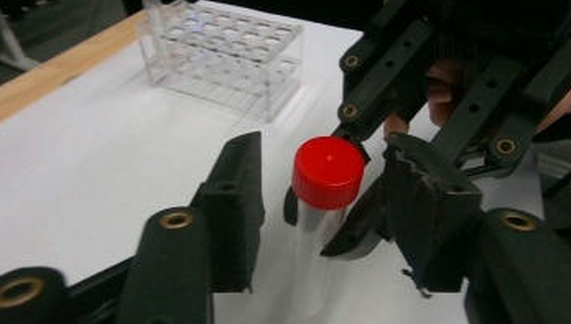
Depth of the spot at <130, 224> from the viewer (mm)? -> About 279 mm
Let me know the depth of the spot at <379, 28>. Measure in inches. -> About 5.9 in
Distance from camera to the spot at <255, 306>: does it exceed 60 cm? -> No
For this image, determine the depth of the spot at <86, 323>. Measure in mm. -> About 63 mm
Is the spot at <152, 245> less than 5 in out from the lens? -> Yes
